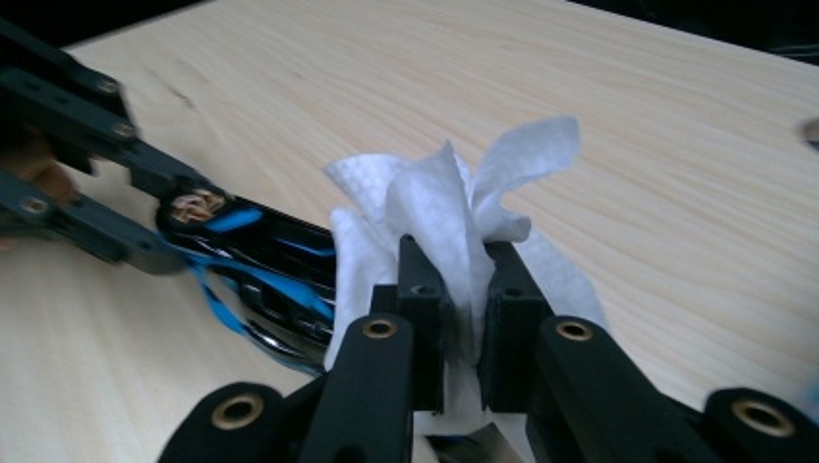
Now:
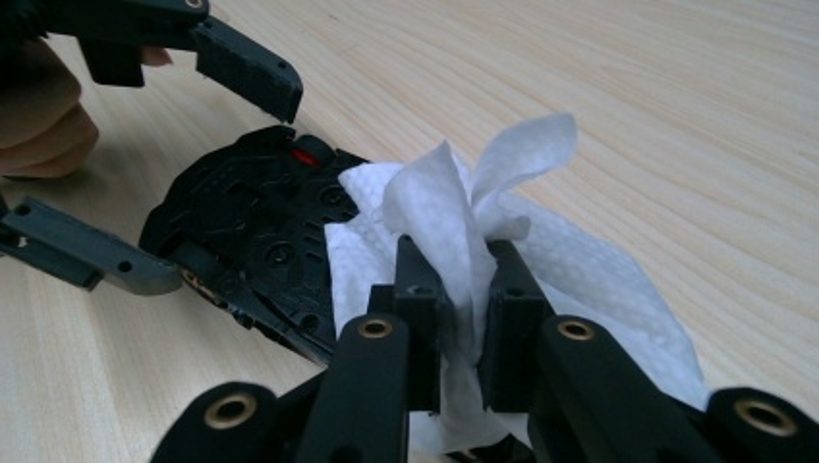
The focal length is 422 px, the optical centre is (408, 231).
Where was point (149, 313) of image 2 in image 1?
[149, 331]
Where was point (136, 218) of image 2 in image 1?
hidden
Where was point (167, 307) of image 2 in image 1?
[164, 325]
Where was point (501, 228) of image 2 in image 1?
moved
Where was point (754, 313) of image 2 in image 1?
[627, 300]
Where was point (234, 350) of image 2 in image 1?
[222, 355]
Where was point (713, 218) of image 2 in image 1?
[602, 230]
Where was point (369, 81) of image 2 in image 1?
[330, 131]
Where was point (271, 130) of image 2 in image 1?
moved
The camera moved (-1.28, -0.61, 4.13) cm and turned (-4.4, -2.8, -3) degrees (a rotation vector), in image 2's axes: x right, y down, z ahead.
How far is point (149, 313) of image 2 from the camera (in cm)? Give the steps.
In image 1: (149, 331)
Lens distortion: small
Without the rotation = (149, 331) rotated by (4.4, 2.8, 3) degrees = (176, 283)
Disparity in y = 283 - 313 = -30 px
Pixels from centre = 283 - 231 = 52 px
Depth = (focal length * move down - pixels from centre * move ahead) / disparity = (422 * (-0.61) - 52 * 4.13) / (-30) = (-257.42 - 214.76) / (-30) = -472.18 / (-30) = 15.7 cm
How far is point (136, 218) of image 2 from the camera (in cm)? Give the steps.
In image 1: hidden, so can't triangulate
Depth by eye ~ 18.9 cm
